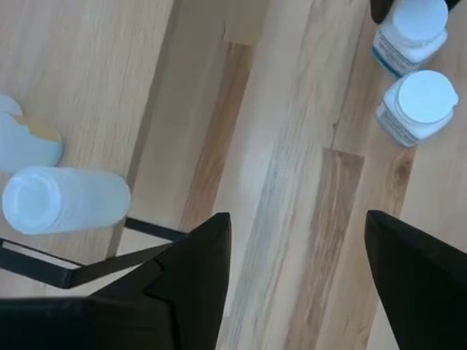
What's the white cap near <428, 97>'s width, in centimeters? To grasp the white cap near <428, 97>, the gripper must open about 4.1 cm.
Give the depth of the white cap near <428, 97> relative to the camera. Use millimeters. Measured from the camera, the white cap near <428, 97> is 261 mm away.
